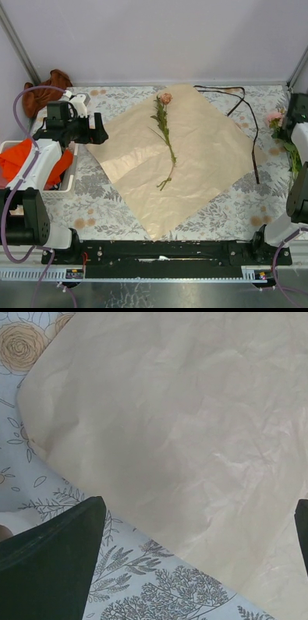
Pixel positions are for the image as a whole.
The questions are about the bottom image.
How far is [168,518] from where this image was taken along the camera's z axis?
26.1cm

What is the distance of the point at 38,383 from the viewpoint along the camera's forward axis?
0.904 feet

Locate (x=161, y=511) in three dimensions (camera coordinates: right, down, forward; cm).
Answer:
(0.7, 3.5, 26.1)

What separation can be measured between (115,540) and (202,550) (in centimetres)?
7.3

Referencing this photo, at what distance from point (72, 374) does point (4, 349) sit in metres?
0.051

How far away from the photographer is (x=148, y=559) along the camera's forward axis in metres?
0.288

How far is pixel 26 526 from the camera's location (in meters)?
0.271

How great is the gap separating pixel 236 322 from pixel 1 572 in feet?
0.918

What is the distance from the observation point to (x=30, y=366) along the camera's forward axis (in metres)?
0.275

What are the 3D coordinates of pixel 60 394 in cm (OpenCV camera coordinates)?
(-7.2, -5.6, 27.7)

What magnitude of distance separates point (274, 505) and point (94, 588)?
171 mm

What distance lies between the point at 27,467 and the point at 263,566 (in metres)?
0.218

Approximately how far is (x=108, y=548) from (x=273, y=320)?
249 millimetres

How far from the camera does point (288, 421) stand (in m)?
0.296

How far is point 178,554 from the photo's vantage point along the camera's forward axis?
10.42 inches

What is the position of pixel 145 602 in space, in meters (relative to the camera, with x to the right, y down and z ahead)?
(-0.006, 0.116, 0.289)

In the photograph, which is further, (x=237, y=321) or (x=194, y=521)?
(x=237, y=321)

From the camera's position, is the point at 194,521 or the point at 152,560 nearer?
the point at 194,521

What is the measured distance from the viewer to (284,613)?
302mm

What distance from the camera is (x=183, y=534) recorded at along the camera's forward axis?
0.863ft
